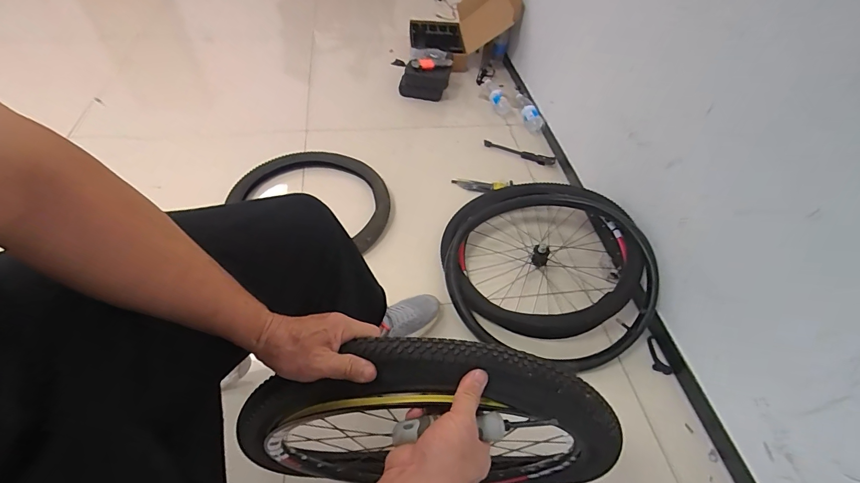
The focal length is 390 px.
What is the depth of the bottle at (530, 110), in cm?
157.0
